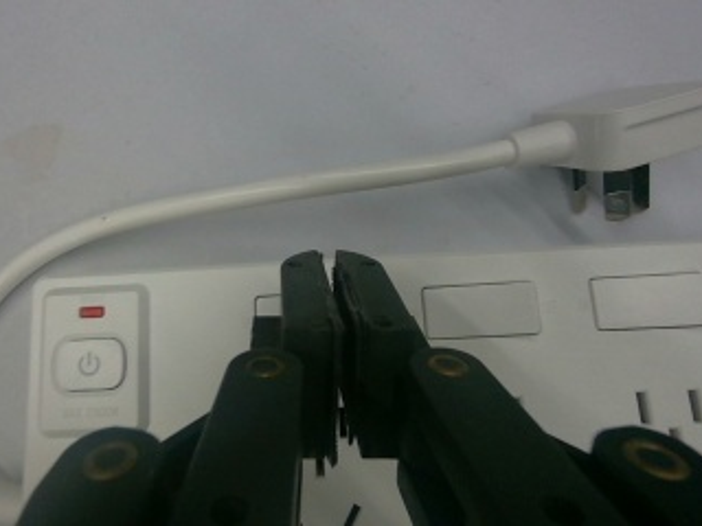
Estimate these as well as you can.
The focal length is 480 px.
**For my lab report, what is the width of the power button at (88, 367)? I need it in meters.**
About 0.013 m.

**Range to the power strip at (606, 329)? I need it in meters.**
About 0.122 m.

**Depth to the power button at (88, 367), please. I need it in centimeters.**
About 12.5 cm.

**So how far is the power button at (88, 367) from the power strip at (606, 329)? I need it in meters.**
About 0.134 m.

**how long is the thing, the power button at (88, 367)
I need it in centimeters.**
About 1.8 cm.

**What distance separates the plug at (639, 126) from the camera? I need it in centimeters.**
About 11.9 cm.

